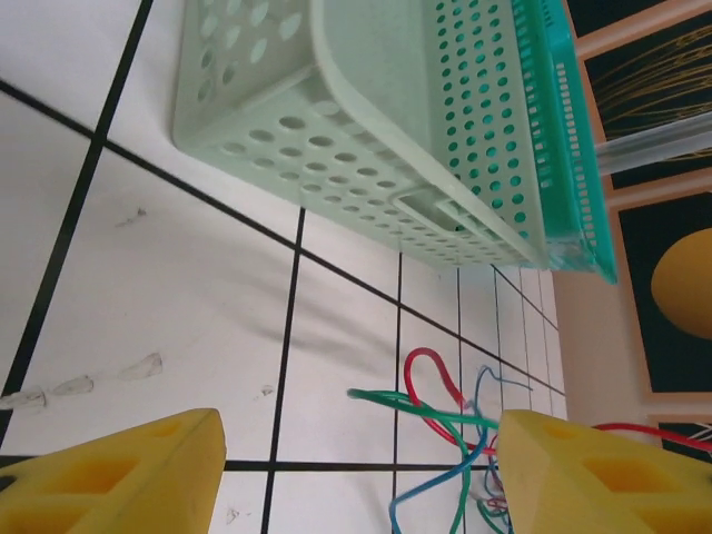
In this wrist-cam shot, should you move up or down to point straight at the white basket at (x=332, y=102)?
Up.

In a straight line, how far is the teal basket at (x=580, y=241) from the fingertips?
27.9 centimetres.

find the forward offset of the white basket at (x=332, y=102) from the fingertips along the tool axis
7.0 centimetres.

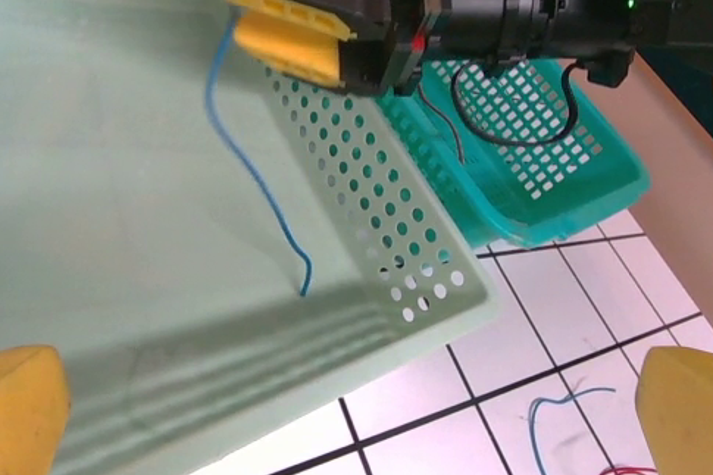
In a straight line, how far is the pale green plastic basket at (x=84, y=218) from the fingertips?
25.5 centimetres.

